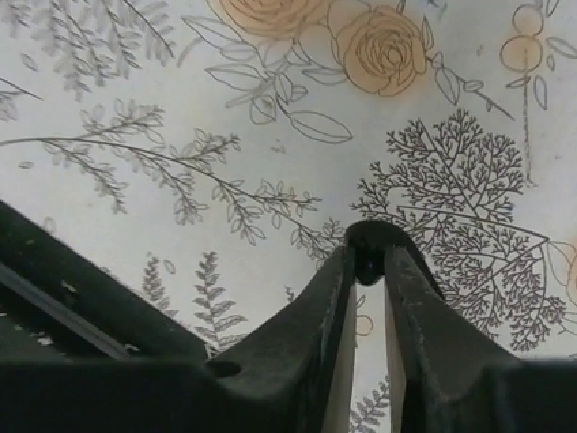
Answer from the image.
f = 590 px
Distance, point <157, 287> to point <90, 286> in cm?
about 2.5 cm
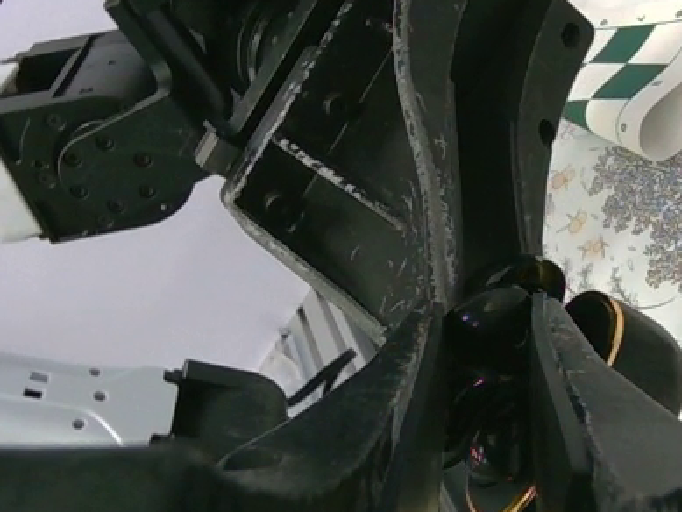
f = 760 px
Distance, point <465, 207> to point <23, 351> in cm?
about 63.0 cm
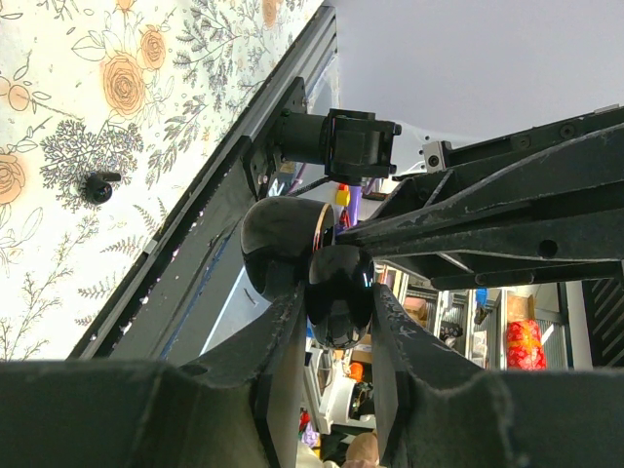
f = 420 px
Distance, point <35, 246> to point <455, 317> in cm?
about 442.1 cm
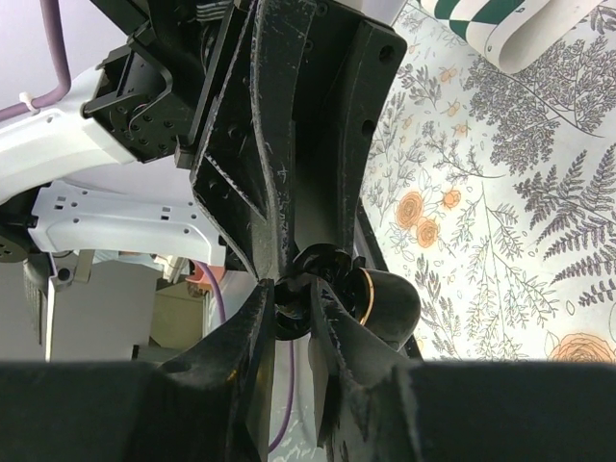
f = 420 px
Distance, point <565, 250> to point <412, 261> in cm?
about 14.7 cm
